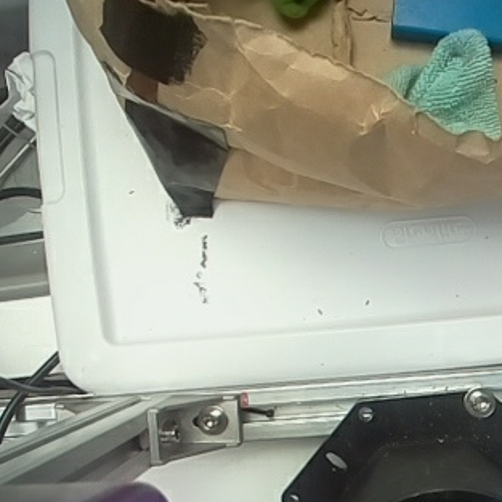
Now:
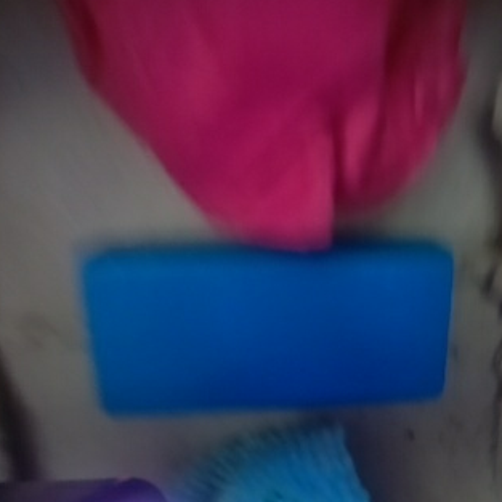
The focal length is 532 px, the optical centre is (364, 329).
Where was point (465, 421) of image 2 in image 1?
out of view
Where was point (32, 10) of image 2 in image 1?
out of view
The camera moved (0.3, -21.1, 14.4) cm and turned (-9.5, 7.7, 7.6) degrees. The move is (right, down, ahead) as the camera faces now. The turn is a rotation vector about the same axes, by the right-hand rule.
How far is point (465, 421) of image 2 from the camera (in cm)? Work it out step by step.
Match in image 1: out of view, so can't triangulate
Estimated depth ≈ 11.7 cm
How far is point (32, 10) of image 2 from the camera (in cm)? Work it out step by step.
Match in image 1: out of view, so can't triangulate
Estimated depth ≈ 8.8 cm
